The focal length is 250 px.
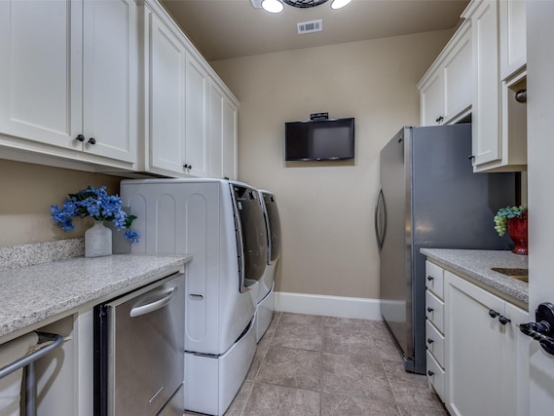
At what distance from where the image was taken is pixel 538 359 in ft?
2.11

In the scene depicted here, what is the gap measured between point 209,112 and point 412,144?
171cm

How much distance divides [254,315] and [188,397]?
2.16 feet

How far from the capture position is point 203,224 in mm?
1431

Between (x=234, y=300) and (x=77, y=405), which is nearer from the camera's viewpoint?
(x=77, y=405)

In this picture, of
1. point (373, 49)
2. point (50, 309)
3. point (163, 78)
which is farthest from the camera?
point (373, 49)

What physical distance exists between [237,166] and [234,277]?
6.15 feet

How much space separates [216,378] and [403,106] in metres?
2.96

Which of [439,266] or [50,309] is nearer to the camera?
[50,309]

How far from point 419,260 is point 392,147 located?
948 mm

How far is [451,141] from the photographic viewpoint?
1.78m

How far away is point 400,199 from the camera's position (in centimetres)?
193

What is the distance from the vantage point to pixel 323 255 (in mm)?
2857

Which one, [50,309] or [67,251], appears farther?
[67,251]

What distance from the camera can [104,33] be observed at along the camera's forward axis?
123 cm

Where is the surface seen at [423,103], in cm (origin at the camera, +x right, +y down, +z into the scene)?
(148, -106, 257)

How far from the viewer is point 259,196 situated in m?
2.11

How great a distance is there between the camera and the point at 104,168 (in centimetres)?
141

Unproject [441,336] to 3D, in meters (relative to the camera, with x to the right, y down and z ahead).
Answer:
(0.96, 0.76, 1.50)

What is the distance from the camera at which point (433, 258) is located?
1616mm

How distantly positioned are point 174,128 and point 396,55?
2481 mm

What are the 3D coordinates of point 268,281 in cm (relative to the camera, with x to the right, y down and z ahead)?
(-9, 71, 239)

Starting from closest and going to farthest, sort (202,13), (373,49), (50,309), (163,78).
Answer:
1. (50,309)
2. (163,78)
3. (202,13)
4. (373,49)
